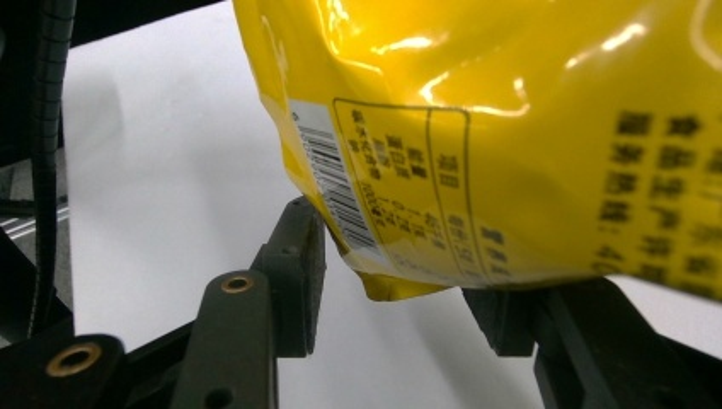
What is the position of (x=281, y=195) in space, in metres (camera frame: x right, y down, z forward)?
(-0.042, -0.005, 0.199)

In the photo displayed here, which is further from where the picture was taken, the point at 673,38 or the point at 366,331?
the point at 366,331

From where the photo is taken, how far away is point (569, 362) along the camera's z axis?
6.5 centimetres

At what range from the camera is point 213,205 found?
0.200 m

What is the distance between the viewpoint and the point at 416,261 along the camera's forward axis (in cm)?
6.8

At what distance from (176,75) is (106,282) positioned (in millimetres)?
165

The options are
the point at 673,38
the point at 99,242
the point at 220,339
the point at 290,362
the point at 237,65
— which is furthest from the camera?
the point at 237,65

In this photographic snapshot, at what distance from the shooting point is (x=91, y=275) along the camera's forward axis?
180 millimetres

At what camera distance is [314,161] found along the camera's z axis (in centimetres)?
6.8

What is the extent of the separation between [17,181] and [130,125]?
4.186 feet

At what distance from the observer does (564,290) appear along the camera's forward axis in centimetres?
6.8

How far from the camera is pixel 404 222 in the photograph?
0.203 ft

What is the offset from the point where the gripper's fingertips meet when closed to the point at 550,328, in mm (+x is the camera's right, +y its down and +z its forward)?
(27, 17, -43)

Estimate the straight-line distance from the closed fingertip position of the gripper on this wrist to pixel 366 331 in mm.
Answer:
62

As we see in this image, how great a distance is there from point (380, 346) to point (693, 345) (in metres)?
0.119

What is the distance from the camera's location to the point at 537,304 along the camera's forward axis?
74mm

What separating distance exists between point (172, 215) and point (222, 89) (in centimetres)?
10.6

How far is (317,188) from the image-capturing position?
7.2cm

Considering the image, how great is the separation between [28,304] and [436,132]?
0.395 meters

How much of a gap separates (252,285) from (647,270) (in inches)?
2.38

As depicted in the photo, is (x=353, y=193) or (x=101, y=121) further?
(x=101, y=121)

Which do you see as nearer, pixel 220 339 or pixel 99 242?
pixel 220 339

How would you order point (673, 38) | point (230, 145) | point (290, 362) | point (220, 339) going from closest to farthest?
point (673, 38) → point (220, 339) → point (290, 362) → point (230, 145)

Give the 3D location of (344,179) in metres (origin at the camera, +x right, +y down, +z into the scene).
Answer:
(-0.003, -0.004, 0.065)

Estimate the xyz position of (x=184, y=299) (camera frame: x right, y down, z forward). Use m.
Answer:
(-0.080, 0.043, 0.168)

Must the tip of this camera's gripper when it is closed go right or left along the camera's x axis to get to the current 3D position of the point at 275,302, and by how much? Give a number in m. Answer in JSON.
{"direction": "left", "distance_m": 0.026}

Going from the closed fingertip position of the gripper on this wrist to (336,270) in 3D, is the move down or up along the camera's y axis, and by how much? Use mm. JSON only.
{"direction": "down", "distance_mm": 24}
